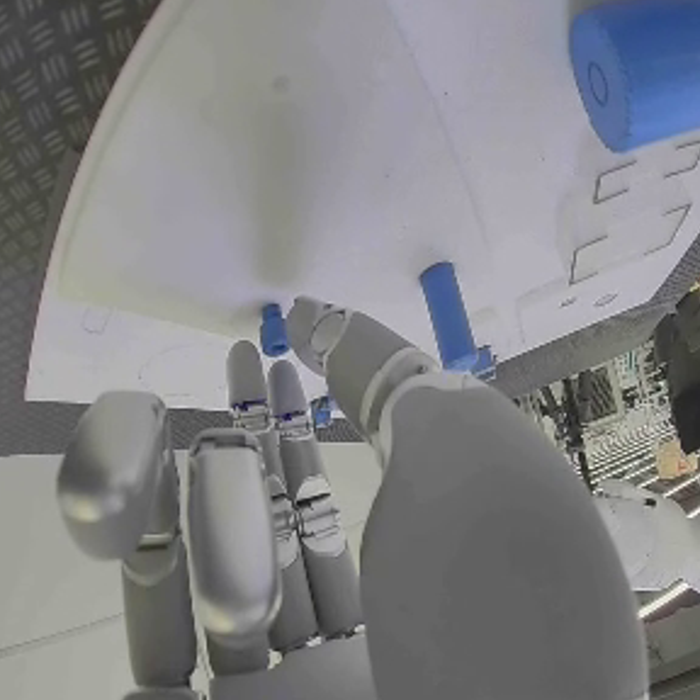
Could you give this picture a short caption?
Robot hand reaching toward a white panel
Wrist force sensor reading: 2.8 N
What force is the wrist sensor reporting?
The wrist sensor is reporting a force of 2.8 N.
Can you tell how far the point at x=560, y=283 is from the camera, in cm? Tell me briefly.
About 18.9 centimetres.
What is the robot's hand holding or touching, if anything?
Possibly a small blue piece at its fingertips
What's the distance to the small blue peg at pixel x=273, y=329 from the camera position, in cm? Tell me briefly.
Depth: 13.4 centimetres.
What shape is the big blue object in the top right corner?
It looks like a cylinder with a rounded edge.
